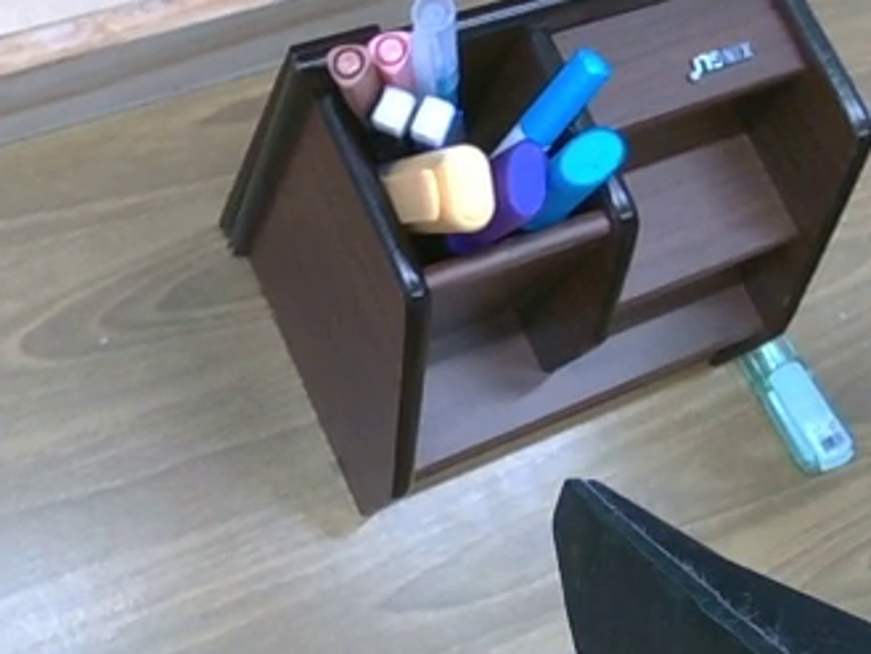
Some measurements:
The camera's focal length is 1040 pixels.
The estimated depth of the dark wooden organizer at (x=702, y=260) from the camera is 378 mm.
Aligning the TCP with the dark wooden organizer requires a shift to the right.
